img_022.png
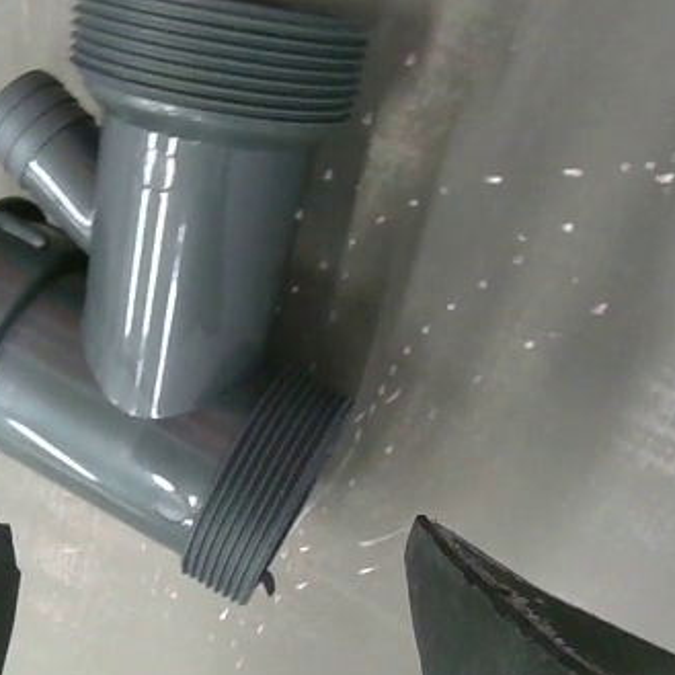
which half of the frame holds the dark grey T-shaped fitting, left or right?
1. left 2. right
1.
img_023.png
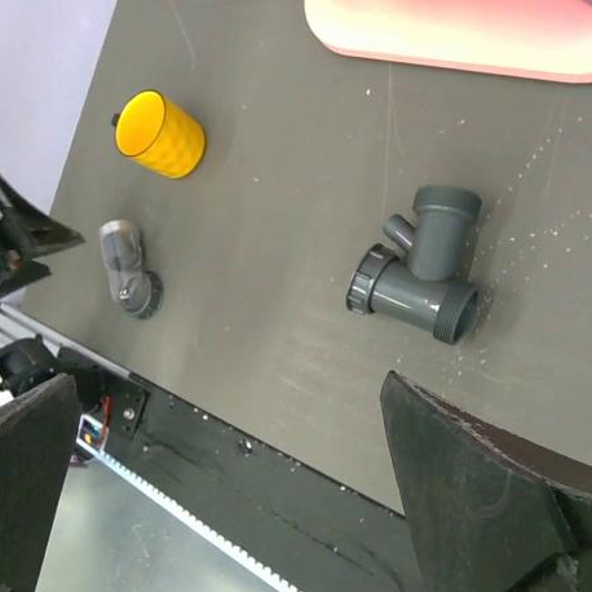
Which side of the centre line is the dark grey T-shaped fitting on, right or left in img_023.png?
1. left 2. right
2.
